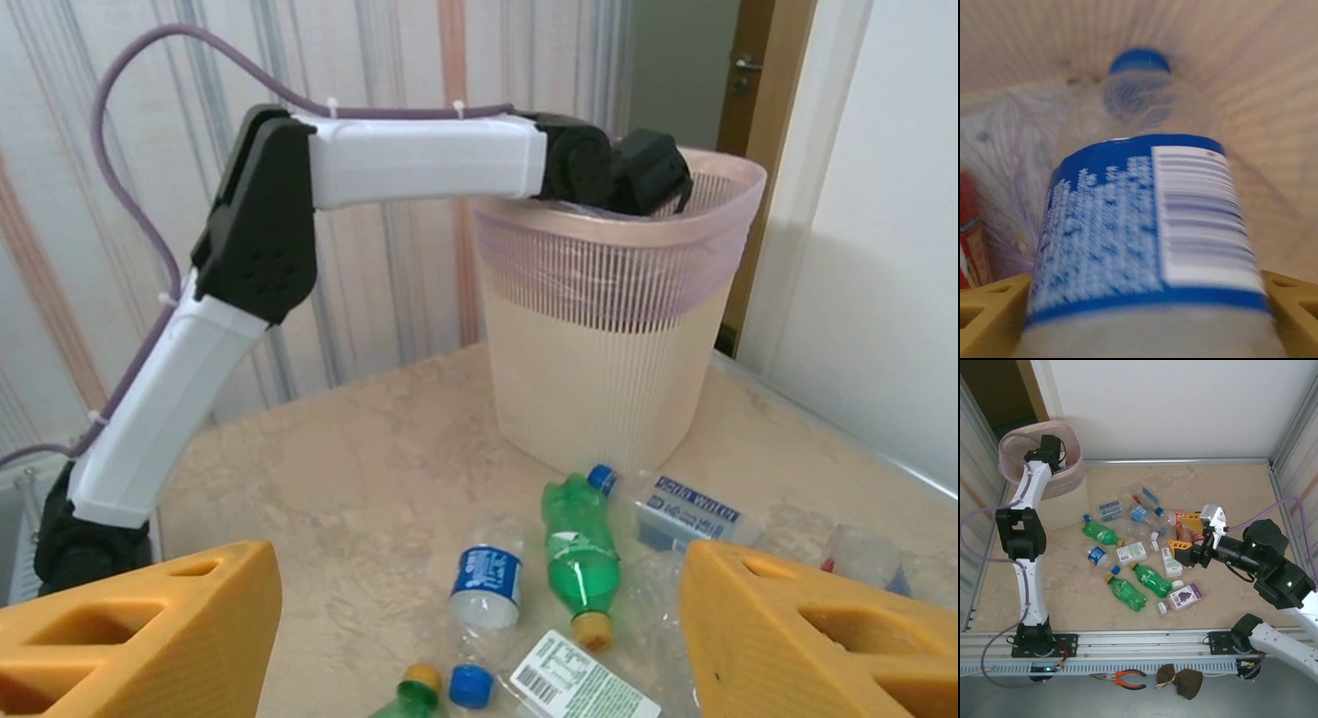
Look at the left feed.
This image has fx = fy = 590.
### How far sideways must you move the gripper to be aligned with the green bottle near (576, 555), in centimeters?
Close to 7.9 centimeters right.

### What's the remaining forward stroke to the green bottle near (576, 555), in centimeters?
Estimated 29.1 centimeters.

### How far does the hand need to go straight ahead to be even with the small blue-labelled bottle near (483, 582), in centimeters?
About 26.9 centimeters, forward only.

